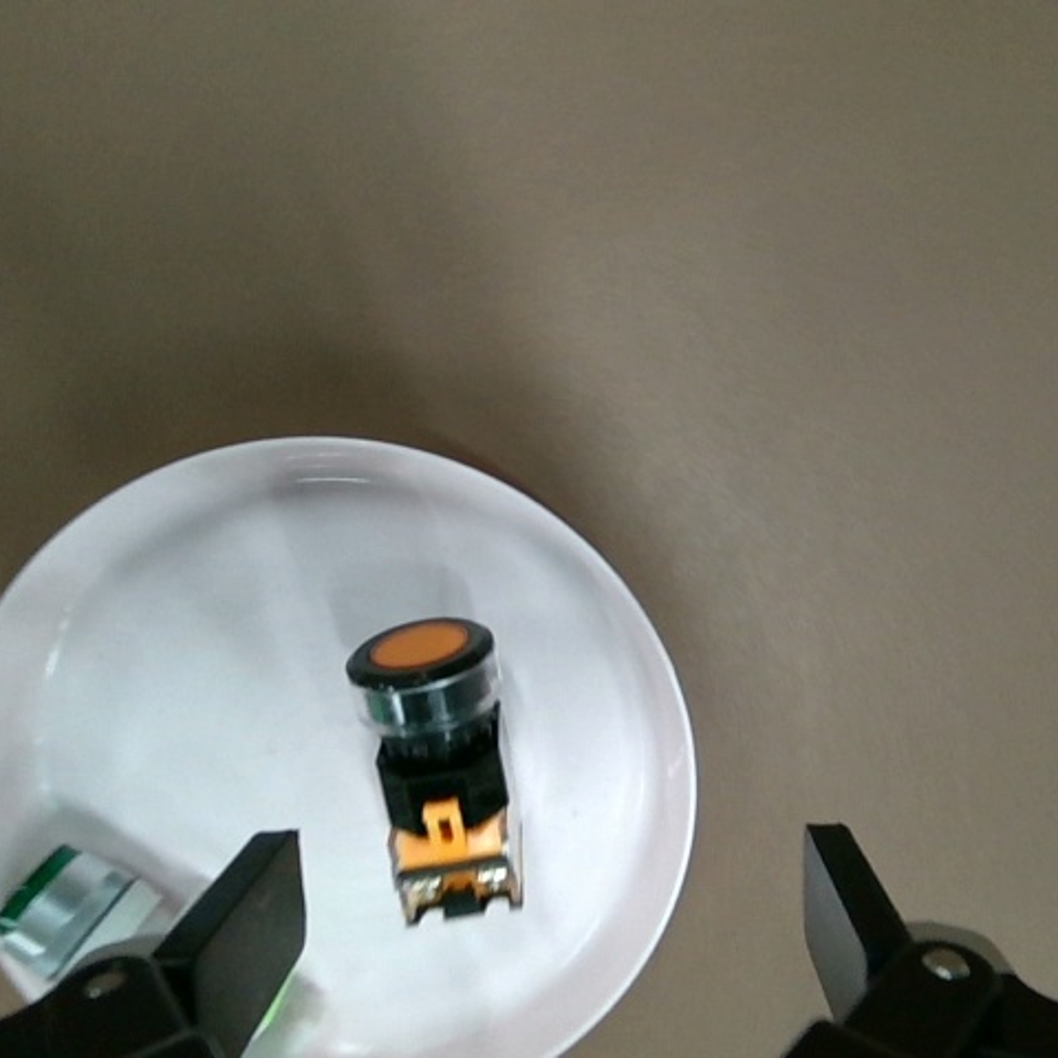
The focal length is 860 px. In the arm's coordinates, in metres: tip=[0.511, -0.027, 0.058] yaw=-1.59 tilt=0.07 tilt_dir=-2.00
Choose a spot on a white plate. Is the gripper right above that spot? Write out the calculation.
White plate: at (155, 706)
Spot straight below the gripper: (549, 715)
Offset right in the image ≈ -0.103 m
Offset up in the image ≈ 0.006 m
Image right, in the arm's axes = (cos(yaw), sin(yaw)) = (cos(-1.59), sin(-1.59)) = (-0.019, -1.000)
Image up, in the arm's axes = (-sin(yaw), cos(yaw)) = (1.000, -0.019)
Move = offset right * image right + offset up * image up = -0.103 * (-0.019, -1.000) + 0.006 * (1.000, -0.019) = (0.008, 0.103) m
Goal = tip + move = (0.511, -0.027) + (0.008, 0.103) = (0.519, 0.076) m
Length of the move = sqrt(0.008^2 + 0.103^2) = 0.103 m
Lined up (within 0.02 m)? 0.103 >= 0.02, so no
